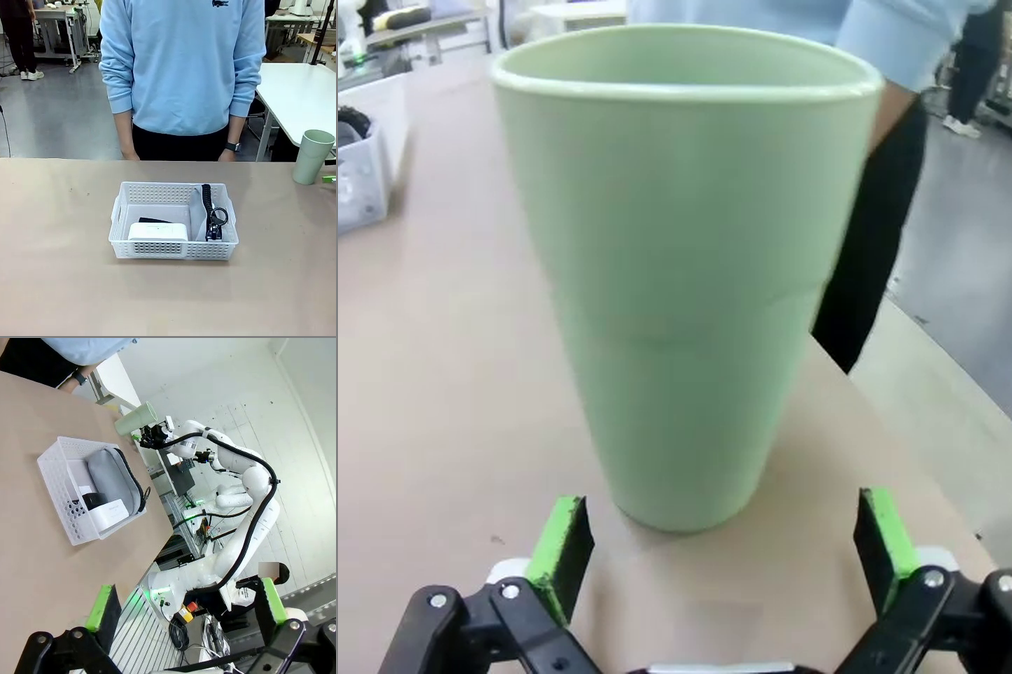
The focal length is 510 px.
Point <1003, 151> appears at a camera distance of 324 cm.
The difference in camera distance, point <648, 568> minus the pale green plastic cup at <681, 269>, is 8 cm.
Between point <345, 99> and point <631, 183>, the nearer to the camera turns out to be point <631, 183>.
Point <820, 595> appears at a camera distance of 16 cm.
The depth at point <899, 78> is 31 cm.
The depth of point <375, 130> is 33 cm.
